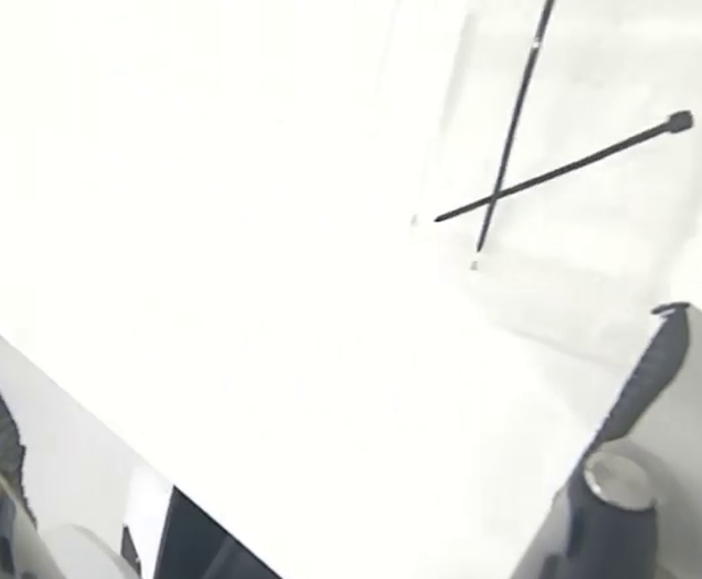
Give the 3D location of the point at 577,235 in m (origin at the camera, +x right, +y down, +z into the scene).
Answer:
(0.078, -0.018, 0.214)

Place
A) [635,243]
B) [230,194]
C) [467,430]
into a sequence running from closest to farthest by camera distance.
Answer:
[635,243] < [467,430] < [230,194]

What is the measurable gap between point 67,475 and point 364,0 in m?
2.001

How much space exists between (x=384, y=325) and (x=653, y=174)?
0.113 metres

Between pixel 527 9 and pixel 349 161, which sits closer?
pixel 527 9

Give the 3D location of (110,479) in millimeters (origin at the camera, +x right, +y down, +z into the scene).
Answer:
(-727, 581, 1728)

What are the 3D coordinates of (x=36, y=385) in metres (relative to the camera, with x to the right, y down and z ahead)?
(-1.048, 0.323, 1.890)

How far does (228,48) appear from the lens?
307mm

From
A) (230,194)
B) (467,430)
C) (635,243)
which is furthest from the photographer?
(230,194)

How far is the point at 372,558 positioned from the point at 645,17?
23.3cm

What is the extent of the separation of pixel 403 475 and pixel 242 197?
0.518ft

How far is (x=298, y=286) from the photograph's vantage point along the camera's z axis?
11.30 inches

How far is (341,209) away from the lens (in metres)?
0.271

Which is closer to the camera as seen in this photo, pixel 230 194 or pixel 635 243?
pixel 635 243

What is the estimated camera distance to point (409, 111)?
25.0 cm

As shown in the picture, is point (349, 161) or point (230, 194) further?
point (230, 194)

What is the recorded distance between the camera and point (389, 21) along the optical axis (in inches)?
9.97

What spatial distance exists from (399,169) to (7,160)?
1.154 feet

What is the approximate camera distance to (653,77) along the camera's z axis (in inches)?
7.89

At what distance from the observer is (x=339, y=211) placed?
0.892ft

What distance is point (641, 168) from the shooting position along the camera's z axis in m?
0.202

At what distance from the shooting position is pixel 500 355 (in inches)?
9.06

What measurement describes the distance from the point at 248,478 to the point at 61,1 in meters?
0.334
